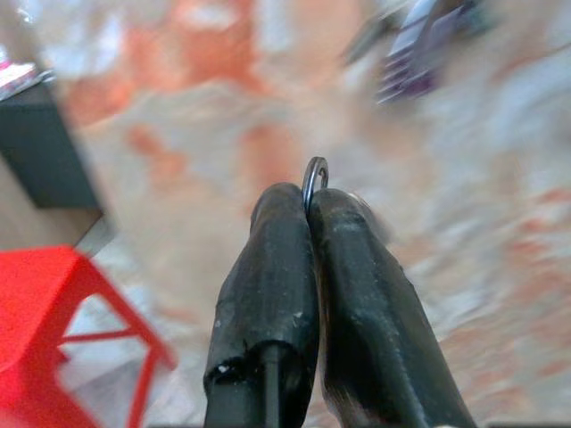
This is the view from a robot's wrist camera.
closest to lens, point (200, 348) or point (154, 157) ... point (154, 157)
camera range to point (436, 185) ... 8.2 in
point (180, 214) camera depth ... 9.0 in
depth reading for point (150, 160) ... 8.3 in
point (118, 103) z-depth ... 7.6 in
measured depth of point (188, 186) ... 8.6 in
